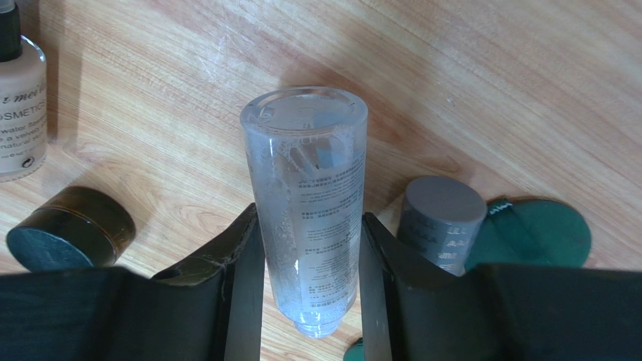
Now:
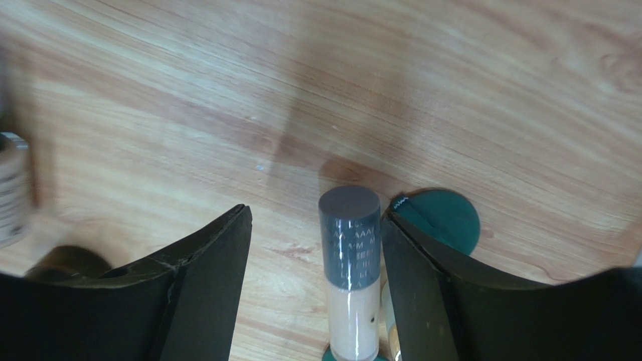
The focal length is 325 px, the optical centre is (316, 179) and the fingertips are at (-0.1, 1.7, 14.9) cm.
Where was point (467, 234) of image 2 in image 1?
[571, 259]
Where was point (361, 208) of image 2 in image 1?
[464, 212]
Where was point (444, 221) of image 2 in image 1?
[549, 240]
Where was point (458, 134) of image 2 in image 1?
[609, 136]
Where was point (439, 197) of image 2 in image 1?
[550, 210]
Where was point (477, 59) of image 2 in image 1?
out of view
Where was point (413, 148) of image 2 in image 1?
[541, 145]
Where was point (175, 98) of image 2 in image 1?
[248, 24]
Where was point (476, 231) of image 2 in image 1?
[582, 258]
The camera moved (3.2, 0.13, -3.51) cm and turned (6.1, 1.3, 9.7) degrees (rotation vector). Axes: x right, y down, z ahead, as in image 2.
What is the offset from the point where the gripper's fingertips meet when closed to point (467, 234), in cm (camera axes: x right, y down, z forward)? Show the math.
In image 1: (571, 259)
Lens distortion: small
With the camera's turn undone = (571, 259) rotated by (-6.1, -1.3, -9.7) degrees = (578, 250)
Parallax in x = 578 - 467 = 111 px
Pixels from centre = 578 - 316 = 262 px
Depth = (focal length × move right - pixels from centre × move ahead) / parallax = (325 × 3.2 - 262 × (-3.51)) / 111 = (1040 - (-919.62)) / 111 = 1959.62 / 111 = 17.7 cm
Right of the camera = (x - centre x) × depth / focal length = (467 - 316) × 17.7 / 325 = 8.2 cm
Down from the camera = (y - centre y) × depth / focal length = (234 - 179) × 17.7 / 325 = 3.0 cm
Offset = (right, down, depth) - fingertips = (8.2, 3.0, 17.7) - (-0.1, 1.7, 14.9) = (8.3, 1.3, 2.8) cm
Between the fingers? no
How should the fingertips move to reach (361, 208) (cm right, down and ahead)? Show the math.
In image 1: (464, 212)
Lens distortion: small
With the camera's turn undone = (464, 212) rotated by (-6.1, -1.3, -9.7) degrees = (463, 222)
Parallax in x = 463 - 361 = 102 px
Pixels from centre = 463 - 316 = 147 px
Depth = (focal length × move right - pixels from centre × move ahead) / parallax = (325 × 3.2 - 147 × (-3.51)) / 102 = (1040 - (-515.97)) / 102 = 1555.97 / 102 = 15.3 cm
Right of the camera = (x - centre x) × depth / focal length = (361 - 316) × 15.3 / 325 = 2.1 cm
Down from the camera = (y - centre y) × depth / focal length = (208 - 179) × 15.3 / 325 = 1.4 cm
Offset = (right, down, depth) - fingertips = (2.1, 1.4, 15.3) - (-0.1, 1.7, 14.9) = (2.2, -0.3, 0.4) cm
Between the fingers? maybe
